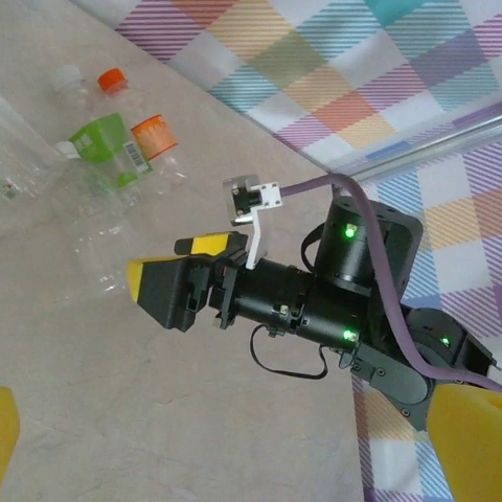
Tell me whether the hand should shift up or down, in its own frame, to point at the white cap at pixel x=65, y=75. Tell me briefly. You'd move up.
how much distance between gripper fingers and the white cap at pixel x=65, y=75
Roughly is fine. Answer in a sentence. The white cap at pixel x=65, y=75 sits 425 mm from the gripper's fingertips.
